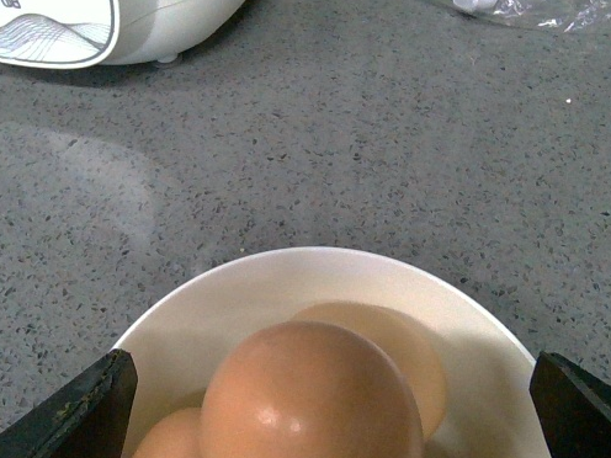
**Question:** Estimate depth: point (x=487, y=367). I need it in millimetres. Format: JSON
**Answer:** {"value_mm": 127}

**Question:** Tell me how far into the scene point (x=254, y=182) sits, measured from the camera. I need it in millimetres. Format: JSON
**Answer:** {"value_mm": 227}

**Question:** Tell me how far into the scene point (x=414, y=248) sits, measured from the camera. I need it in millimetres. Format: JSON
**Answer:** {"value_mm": 202}

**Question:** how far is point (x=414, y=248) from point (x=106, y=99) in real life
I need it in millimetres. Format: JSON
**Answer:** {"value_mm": 186}

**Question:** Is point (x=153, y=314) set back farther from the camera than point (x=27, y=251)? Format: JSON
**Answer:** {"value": false}

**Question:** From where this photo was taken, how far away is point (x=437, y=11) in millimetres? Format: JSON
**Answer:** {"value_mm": 320}

